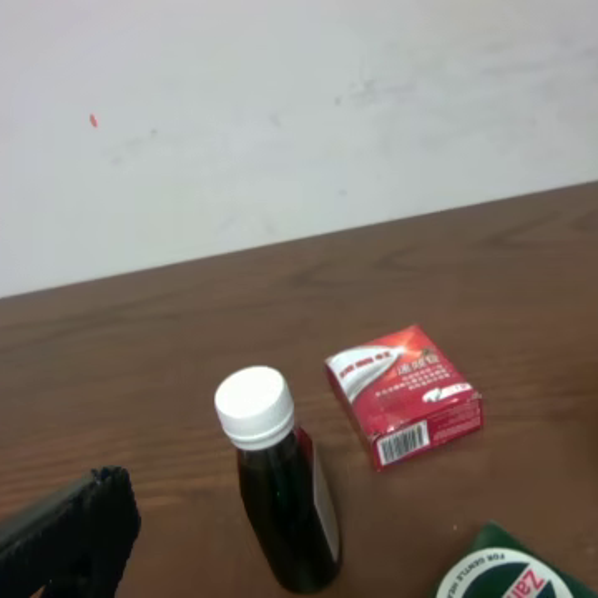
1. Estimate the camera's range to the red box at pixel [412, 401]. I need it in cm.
Depth: 31.5 centimetres.
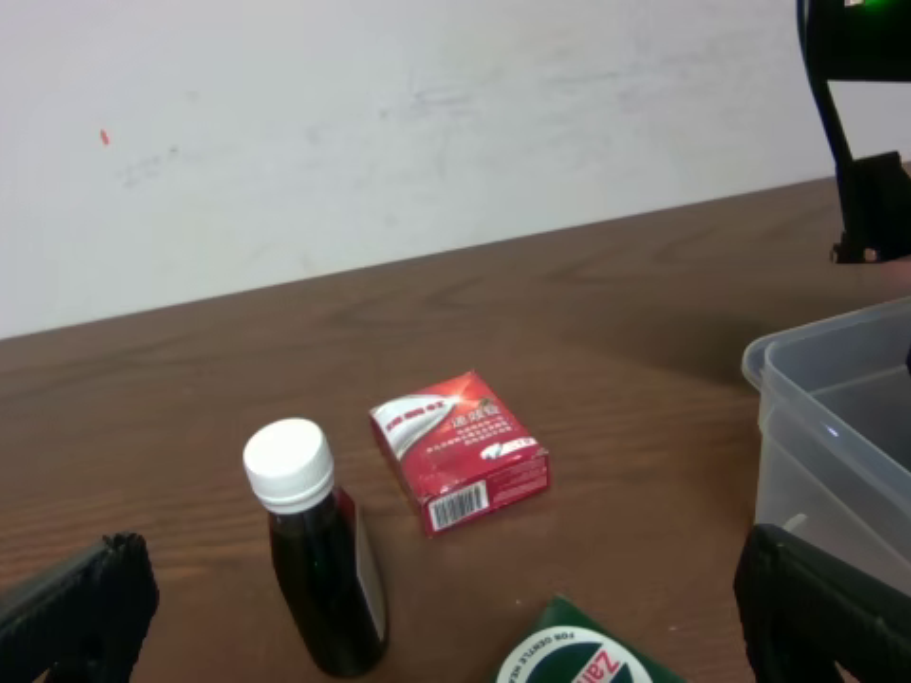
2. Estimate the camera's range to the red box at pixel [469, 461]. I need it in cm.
Depth: 31.3 centimetres.
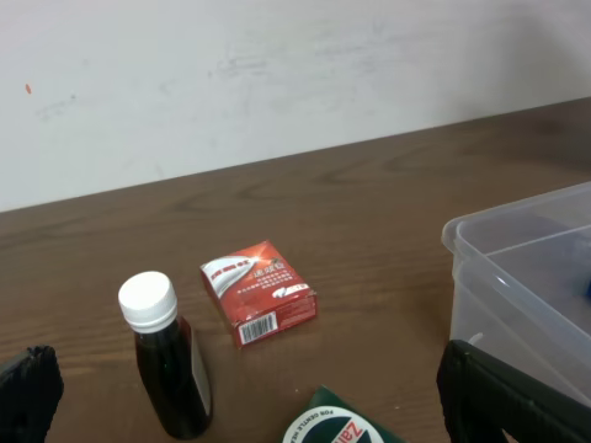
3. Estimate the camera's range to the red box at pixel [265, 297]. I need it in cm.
Depth: 31.5 centimetres.
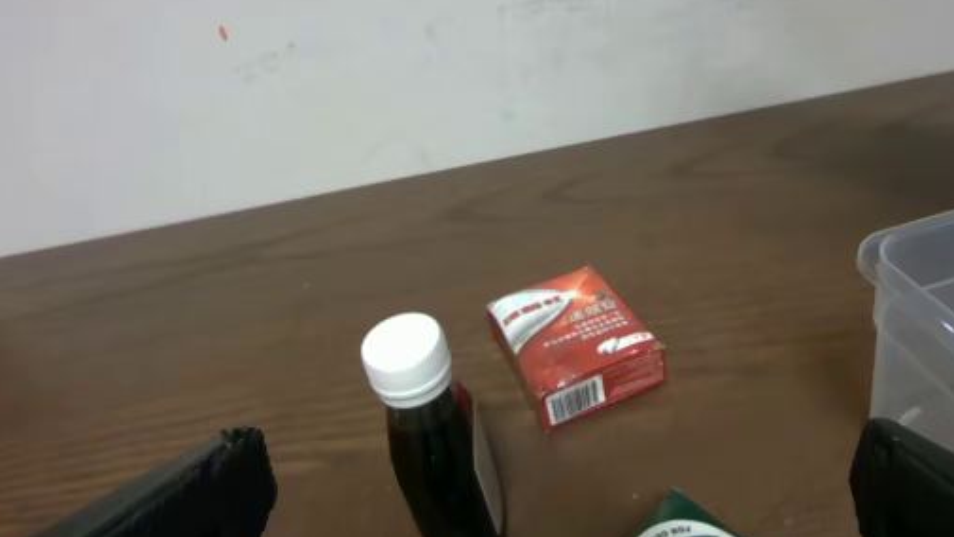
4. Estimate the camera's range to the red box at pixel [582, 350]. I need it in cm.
Depth: 31.6 centimetres.
